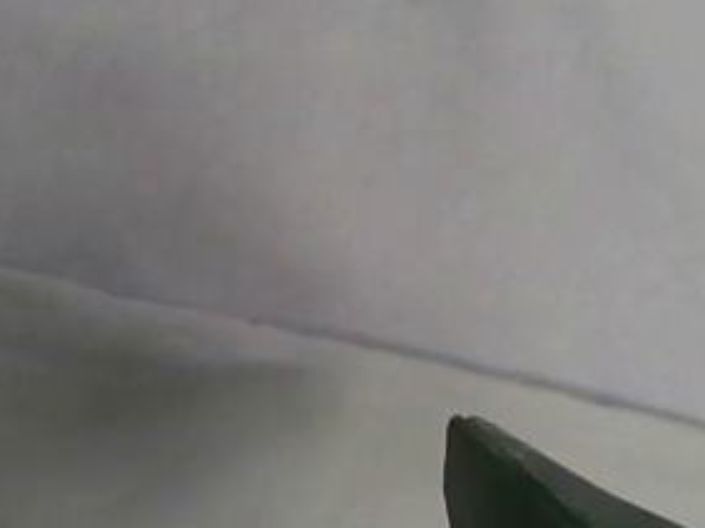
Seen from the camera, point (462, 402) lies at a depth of 7.8 inches.
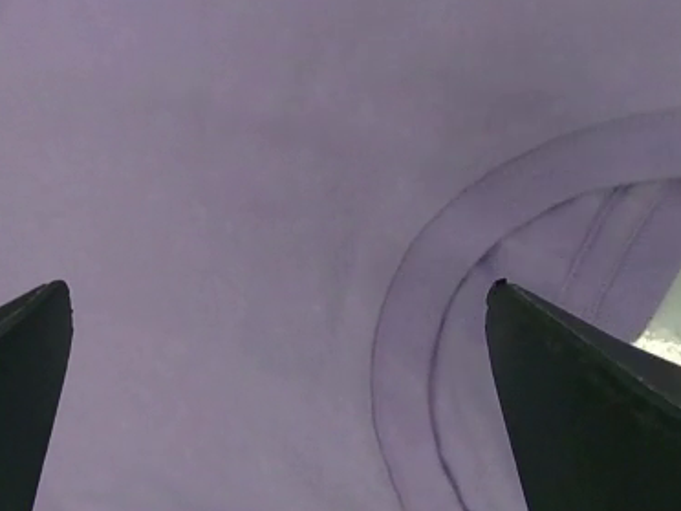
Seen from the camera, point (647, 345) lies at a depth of 9.2 inches.
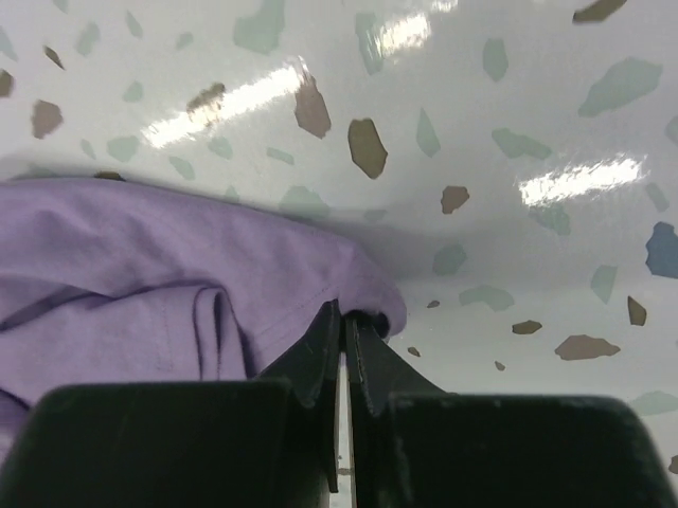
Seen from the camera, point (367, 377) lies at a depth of 3.2 inches.
